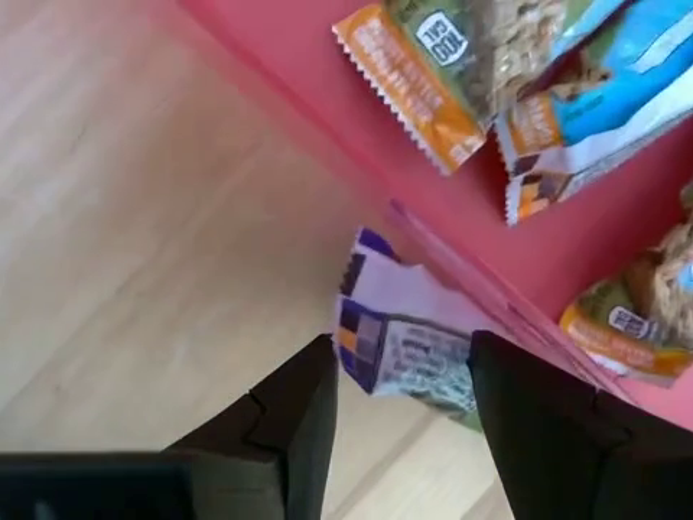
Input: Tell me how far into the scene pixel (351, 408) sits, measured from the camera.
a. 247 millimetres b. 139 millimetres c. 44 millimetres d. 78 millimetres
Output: b. 139 millimetres
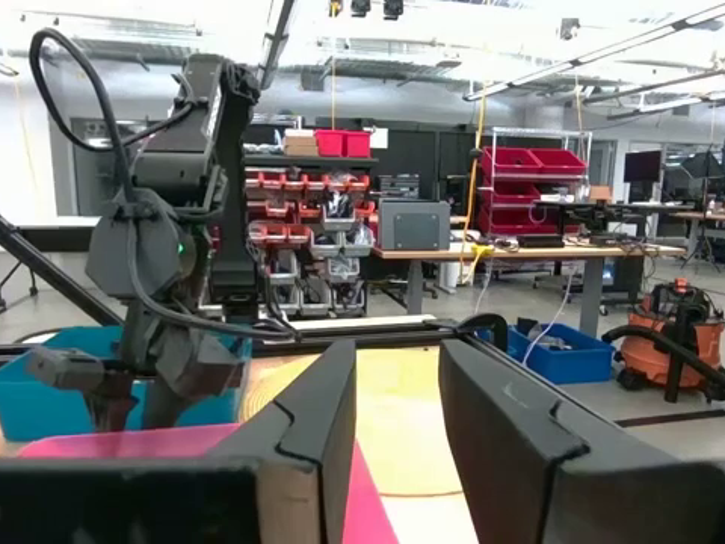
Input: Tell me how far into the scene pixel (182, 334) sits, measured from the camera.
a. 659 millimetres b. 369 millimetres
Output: b. 369 millimetres
